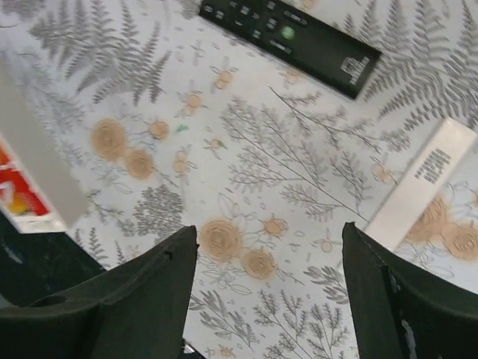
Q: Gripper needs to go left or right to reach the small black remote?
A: Hmm, right.
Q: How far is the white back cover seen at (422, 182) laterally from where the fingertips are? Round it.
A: My estimate is 12cm right.
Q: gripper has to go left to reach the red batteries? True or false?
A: True.
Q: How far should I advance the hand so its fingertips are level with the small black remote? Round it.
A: About 19cm, forward only.
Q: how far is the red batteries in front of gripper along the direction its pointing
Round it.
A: 2cm from the fingertips.
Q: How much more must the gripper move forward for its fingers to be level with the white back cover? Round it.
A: 10cm in the pointing direction.
